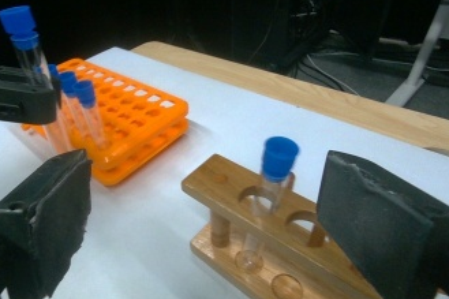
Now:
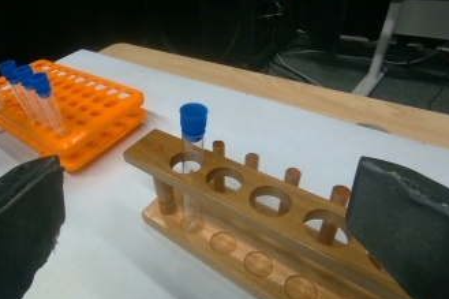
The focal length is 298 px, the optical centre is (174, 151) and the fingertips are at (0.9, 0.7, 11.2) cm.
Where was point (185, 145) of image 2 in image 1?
[263, 183]
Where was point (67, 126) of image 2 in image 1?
[108, 136]
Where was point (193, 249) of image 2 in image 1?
[250, 291]
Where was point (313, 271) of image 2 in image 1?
out of view
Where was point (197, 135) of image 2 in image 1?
[280, 176]
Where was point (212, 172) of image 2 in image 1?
[290, 216]
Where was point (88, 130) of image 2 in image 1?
[130, 142]
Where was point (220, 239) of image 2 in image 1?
[283, 283]
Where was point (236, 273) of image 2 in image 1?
out of view
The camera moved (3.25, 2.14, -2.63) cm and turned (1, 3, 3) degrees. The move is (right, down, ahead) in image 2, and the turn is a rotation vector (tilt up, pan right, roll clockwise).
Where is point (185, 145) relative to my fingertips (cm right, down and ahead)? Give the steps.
Match in image 1: (263, 183)
Lens distortion: small
Without the rotation = (263, 183) rotated by (-1, -3, -3) degrees = (248, 184)
Shift in x = 248 - 185 = 63 px
Pixels from centre = 248 - 174 = 74 px
Depth = (focal length * move right - pixels from centre * move ahead) / shift = (298 * 3.25 - 74 * (-2.63)) / 63 = (968.5 - (-194.62)) / 63 = 1163.12 / 63 = 18.5 cm
Right of the camera = (x - centre x) * depth / focal length = (185 - 174) * 18.5 / 298 = 0.7 cm
Down from the camera = (y - centre y) * depth / focal length = (145 - 151) * 18.5 / 298 = -0.4 cm
From the fingertips = (right, down, depth) - fingertips = (0.7, -0.4, 18.5) - (0.9, 0.7, 11.2) = (-0.2, -1.1, 7.3) cm
If I closed now, would that point be between the fingertips? no
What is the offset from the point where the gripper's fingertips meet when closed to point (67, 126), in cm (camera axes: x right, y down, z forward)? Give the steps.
Match in image 1: (108, 136)
Lens distortion: small
Without the rotation = (108, 136) rotated by (-1, -3, -3) degrees = (91, 145)
Shift in x = 91 - 67 = 24 px
Pixels from centre = 91 - 174 = -83 px
Depth = (focal length * move right - pixels from centre * move ahead) / shift = (298 * 3.25 - (-83) * (-2.63)) / 24 = (968.5 - 218.29) / 24 = 750.21 / 24 = 31.3 cm
Right of the camera = (x - centre x) * depth / focal length = (67 - 174) * 31.3 / 298 = -11.2 cm
Down from the camera = (y - centre y) * depth / focal length = (126 - 151) * 31.3 / 298 = -2.6 cm
From the fingertips = (right, down, depth) - fingertips = (-11.2, -2.6, 31.3) - (0.9, 0.7, 11.2) = (-12.1, -3.3, 20.1) cm
If I closed now, would that point be between the fingertips? no
